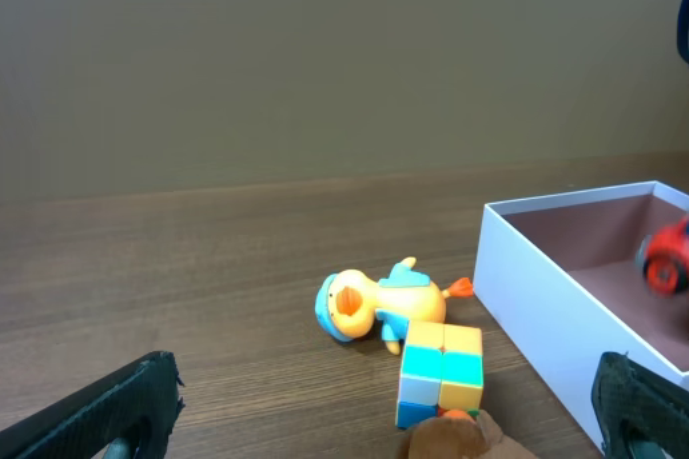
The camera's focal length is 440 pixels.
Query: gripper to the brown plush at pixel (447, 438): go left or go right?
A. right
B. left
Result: A.
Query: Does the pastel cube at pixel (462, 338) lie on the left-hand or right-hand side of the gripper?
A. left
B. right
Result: B.
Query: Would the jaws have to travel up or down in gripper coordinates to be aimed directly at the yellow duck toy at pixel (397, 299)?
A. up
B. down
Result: B.
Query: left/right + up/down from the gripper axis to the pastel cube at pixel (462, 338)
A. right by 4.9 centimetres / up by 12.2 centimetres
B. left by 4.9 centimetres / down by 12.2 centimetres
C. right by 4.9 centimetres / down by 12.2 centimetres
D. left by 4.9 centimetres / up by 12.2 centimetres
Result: C.
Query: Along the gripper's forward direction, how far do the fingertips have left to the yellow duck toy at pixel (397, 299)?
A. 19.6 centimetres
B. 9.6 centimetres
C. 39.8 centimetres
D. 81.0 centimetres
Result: A.
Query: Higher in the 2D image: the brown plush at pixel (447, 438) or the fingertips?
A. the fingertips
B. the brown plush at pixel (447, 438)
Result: A.
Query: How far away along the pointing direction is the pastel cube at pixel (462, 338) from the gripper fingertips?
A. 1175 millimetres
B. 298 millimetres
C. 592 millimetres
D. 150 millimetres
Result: D.
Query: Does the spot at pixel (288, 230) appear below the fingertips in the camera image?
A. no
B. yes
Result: A.
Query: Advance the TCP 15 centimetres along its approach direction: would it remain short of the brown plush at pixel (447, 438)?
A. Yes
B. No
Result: B.
